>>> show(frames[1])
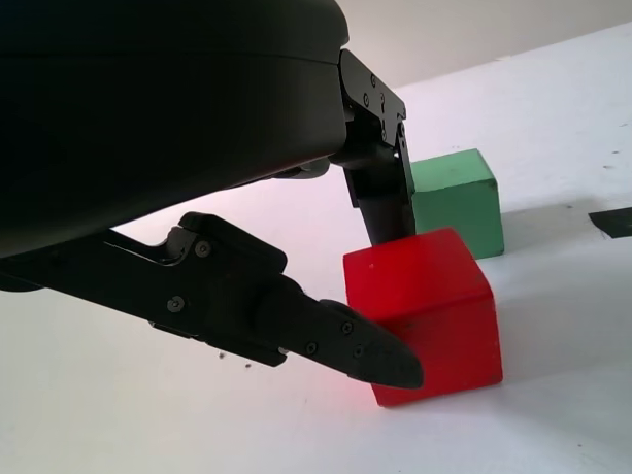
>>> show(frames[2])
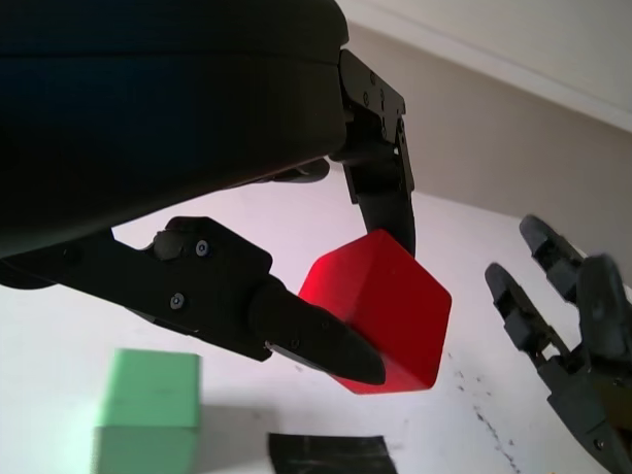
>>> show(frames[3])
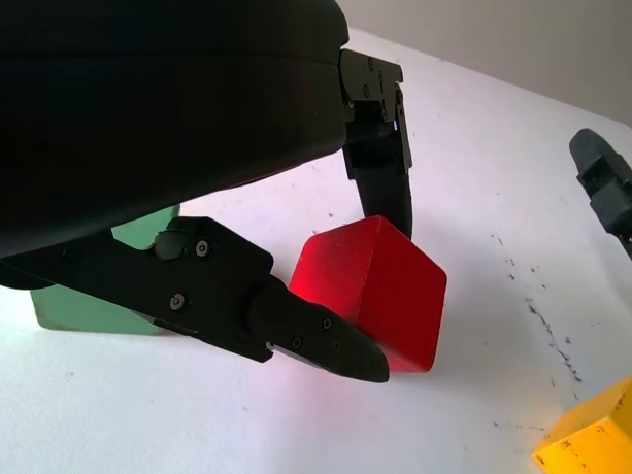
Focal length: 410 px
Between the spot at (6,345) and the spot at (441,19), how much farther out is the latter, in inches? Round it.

14 inches

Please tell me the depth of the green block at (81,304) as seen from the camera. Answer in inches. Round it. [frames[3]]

5 inches

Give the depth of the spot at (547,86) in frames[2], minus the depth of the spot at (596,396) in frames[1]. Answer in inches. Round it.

18 inches

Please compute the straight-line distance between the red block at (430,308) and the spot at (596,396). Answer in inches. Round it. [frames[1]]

3 inches

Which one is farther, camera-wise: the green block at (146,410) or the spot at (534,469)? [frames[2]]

The spot at (534,469)

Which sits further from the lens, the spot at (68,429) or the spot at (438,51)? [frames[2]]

The spot at (438,51)

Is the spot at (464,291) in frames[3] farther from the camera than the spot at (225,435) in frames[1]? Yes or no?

Yes

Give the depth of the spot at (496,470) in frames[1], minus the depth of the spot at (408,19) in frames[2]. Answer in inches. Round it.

-15 inches

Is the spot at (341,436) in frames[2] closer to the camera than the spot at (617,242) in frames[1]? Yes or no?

No

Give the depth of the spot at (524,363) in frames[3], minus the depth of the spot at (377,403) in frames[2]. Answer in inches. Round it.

-2 inches

